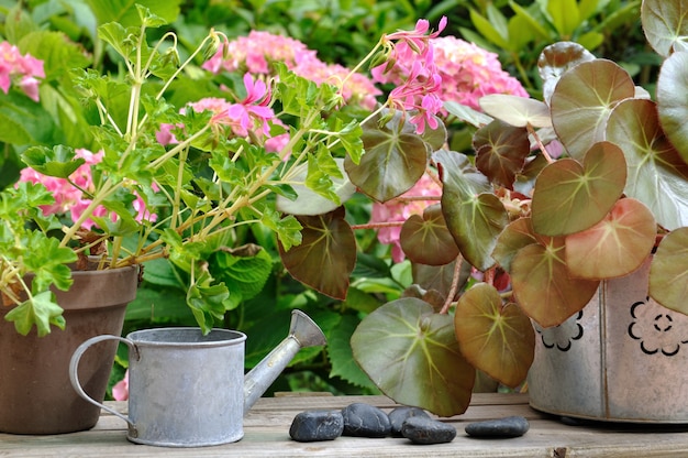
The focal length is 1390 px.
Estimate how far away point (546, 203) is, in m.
1.070
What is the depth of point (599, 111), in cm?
111.3
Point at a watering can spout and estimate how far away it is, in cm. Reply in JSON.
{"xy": [281, 357], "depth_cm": 113.4}
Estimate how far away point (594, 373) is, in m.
1.128
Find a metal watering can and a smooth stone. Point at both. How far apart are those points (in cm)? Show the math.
Metal watering can: at (195, 381), depth ≈ 103.8 cm
Smooth stone: at (499, 427), depth ≈ 109.5 cm
Offset across the image ≈ 23.7 cm
Depth offset = 109.5 - 103.8 = 5.7 cm
Straight-line distance = sqrt(offset across the image^2 + depth offset^2) = sqrt(23.7^2 + 5.7^2) = 24.4 cm
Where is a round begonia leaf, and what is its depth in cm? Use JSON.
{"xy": [414, 357], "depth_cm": 113.6}
